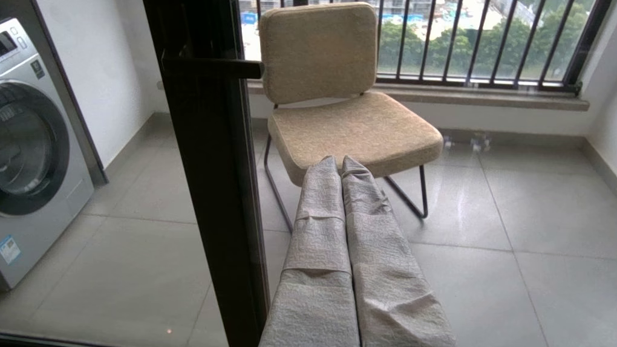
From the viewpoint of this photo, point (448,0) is 1.93 m away.
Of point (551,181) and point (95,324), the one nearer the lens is point (95,324).
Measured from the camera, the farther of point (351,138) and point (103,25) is point (103,25).
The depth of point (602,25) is 1.94 m.
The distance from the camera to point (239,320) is 0.82 m.
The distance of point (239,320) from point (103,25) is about 1.66 m.
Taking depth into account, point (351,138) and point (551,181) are 1.08 m apart.
